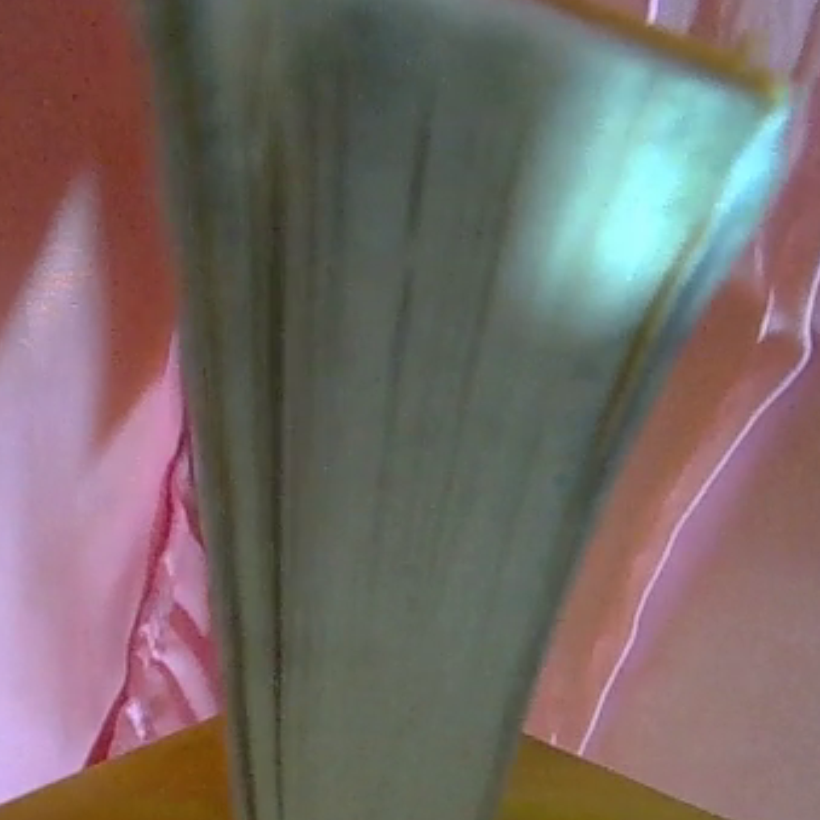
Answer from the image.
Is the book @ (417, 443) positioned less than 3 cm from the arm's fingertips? nope
